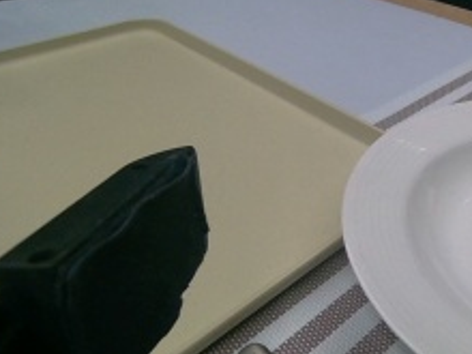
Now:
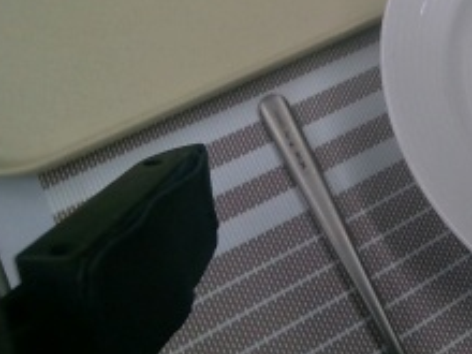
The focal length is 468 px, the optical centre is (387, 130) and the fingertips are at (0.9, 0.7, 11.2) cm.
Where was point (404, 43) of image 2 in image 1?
[368, 244]
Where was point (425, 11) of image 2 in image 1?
[379, 217]
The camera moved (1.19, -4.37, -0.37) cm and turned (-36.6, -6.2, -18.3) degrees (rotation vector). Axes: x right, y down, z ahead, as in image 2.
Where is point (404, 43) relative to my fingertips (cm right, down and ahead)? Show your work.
Same point in image 1: (368, 244)
Lens distortion: small
Without the rotation = (368, 244) rotated by (36.6, 6.2, 18.3) degrees = (434, -67)
Shift in y = -67 - 43 = -110 px
Pixels from centre = -67 - 130 = -197 px
Depth = (focal length × move down - pixels from centre × move ahead) / shift = (468 × (-4.37) - (-197) × (-0.37)) / (-110) = (-2045.16 - 72.89) / (-110) = -2118.05 / (-110) = 19.3 cm
Right of the camera = (x - centre x) × depth / focal length = (404 - 387) × 19.3 / 468 = 0.7 cm
Down from the camera = (y - centre y) × depth / focal length = (43 - 130) × 19.3 / 468 = -3.6 cm
From the fingertips = (right, down, depth) - fingertips = (0.7, -3.6, 19.3) - (0.9, 0.7, 11.2) = (-0.2, -4.3, 8.1) cm
Between the fingers? no
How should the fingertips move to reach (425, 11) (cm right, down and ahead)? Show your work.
Same point in image 1: (379, 217)
Lens distortion: small
Without the rotation = (379, 217) rotated by (36.6, 6.2, 18.3) degrees = (455, -93)
Shift in y = -93 - 11 = -104 px
Pixels from centre = -93 - 130 = -223 px
Depth = (focal length × move down - pixels from centre × move ahead) / shift = (468 × (-4.37) - (-223) × (-0.37)) / (-104) = (-2045.16 - 82.51) / (-104) = -2127.67 / (-104) = 20.5 cm
Right of the camera = (x - centre x) × depth / focal length = (425 - 387) × 20.5 / 468 = 1.7 cm
Down from the camera = (y - centre y) × depth / focal length = (11 - 130) × 20.5 / 468 = -5.2 cm
From the fingertips = (right, down, depth) - fingertips = (1.7, -5.2, 20.5) - (0.9, 0.7, 11.2) = (0.8, -5.9, 9.3) cm
Between the fingers? no
